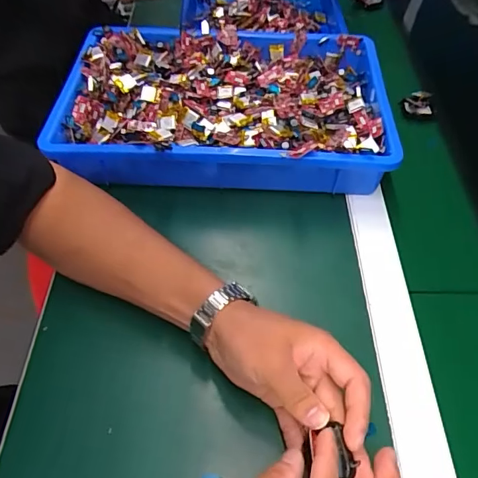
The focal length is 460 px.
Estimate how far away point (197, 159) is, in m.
0.520
